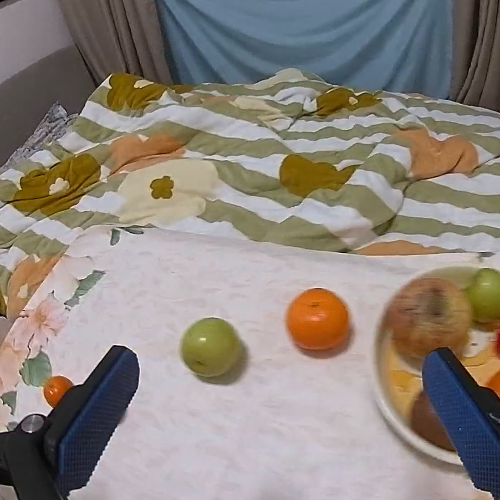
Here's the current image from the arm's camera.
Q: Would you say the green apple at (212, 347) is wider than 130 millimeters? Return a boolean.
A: False
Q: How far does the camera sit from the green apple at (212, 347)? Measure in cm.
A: Roughly 27.8 centimeters.
